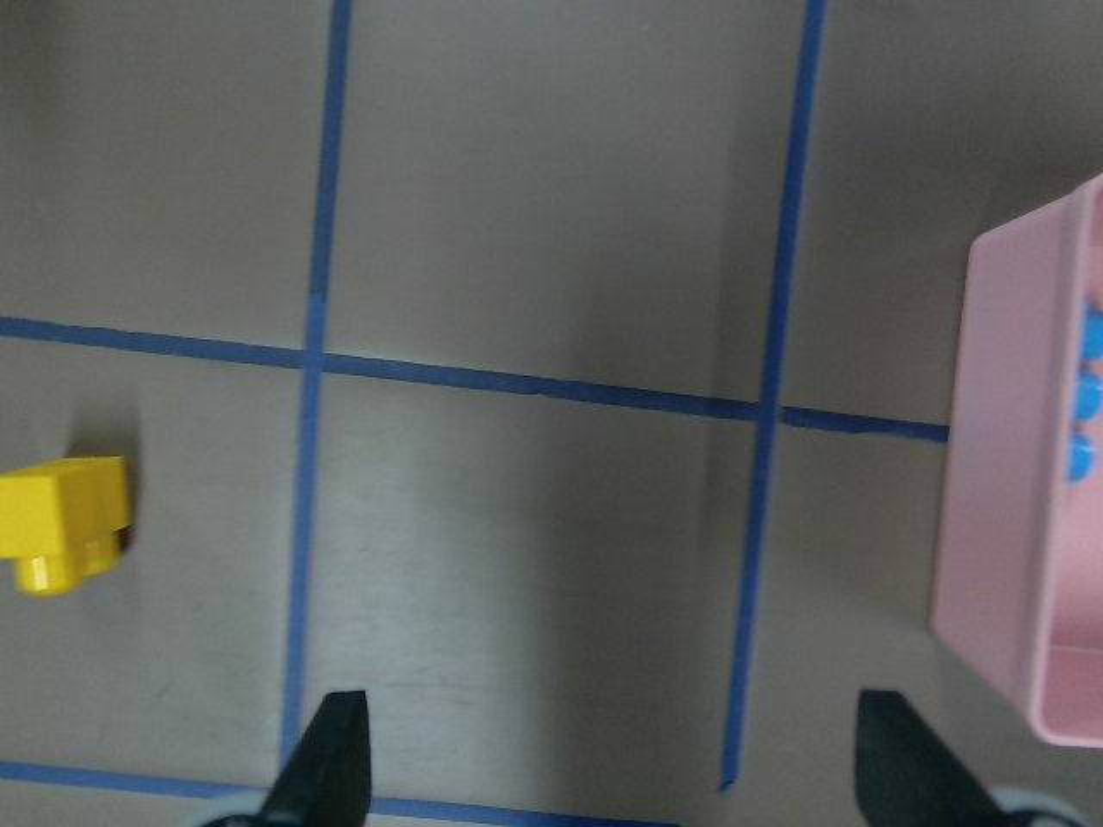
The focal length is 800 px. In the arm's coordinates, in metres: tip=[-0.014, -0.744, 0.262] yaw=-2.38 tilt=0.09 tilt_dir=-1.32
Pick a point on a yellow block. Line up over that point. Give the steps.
Yellow block: pixel (66, 507)
Where the gripper would land: (562, 507)
Gap right in the image ≈ -0.227 m
Gap up in the image ≈ 0.014 m
Image right, in the arm's axes = (cos(yaw), sin(yaw)) = (cos(-2.38), sin(-2.38)) = (-0.724, -0.690)
Image up, in the arm's axes = (-sin(yaw), cos(yaw)) = (0.690, -0.724)
Move = gap right × image right + gap up × image up = -0.227 × (-0.724, -0.690) + 0.014 × (0.690, -0.724) = (0.174, 0.146) m
New position = tip + move = (-0.014, -0.744) + (0.174, 0.146) = (0.160, -0.598) m
Distance to move = √(0.174² + 0.146²) = 0.227 m
Lined up already (within 0.02 m)? 0.227 ≥ 0.02, so no
